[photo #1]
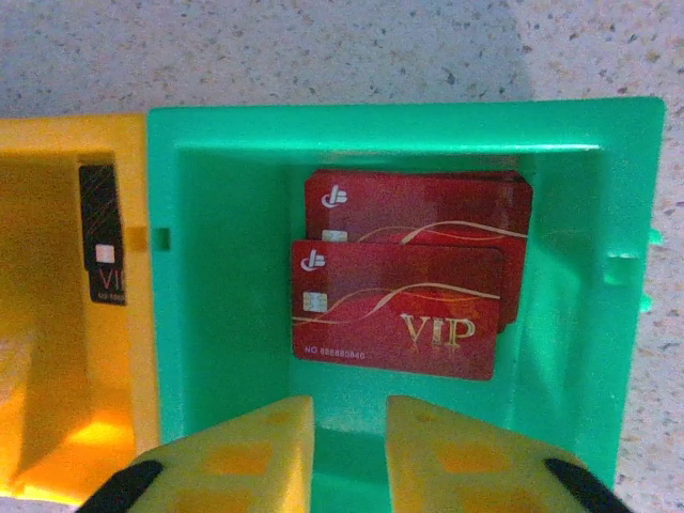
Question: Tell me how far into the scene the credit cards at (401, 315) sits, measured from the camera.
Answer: 17 cm

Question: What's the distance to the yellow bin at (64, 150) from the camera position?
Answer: 12 cm

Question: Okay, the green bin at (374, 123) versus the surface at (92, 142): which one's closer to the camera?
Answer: the green bin at (374, 123)

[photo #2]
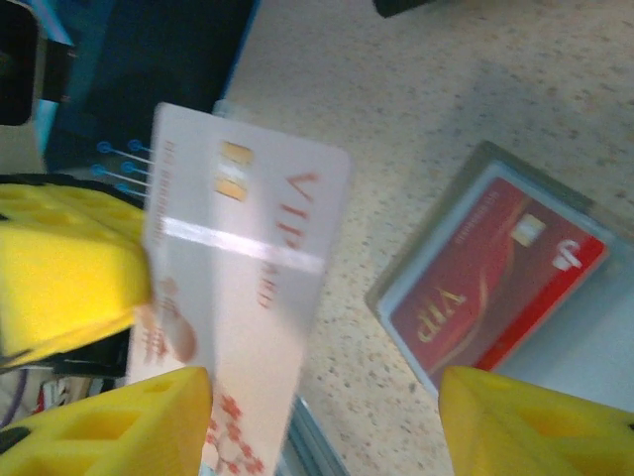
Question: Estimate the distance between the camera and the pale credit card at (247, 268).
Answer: 8 cm

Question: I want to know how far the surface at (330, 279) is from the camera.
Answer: 26 cm

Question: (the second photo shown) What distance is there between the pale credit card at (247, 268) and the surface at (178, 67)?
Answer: 61 cm

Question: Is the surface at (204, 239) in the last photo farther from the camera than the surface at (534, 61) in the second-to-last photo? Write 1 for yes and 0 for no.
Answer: 0

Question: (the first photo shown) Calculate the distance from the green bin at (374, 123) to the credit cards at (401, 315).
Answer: 9 cm

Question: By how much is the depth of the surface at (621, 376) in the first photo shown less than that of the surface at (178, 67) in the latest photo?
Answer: 51 cm

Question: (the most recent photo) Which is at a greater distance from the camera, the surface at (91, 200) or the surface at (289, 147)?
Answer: the surface at (91, 200)

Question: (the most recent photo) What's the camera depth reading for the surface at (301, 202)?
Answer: 8 cm

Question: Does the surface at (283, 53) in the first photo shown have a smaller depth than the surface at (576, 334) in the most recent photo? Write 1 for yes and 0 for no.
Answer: 0

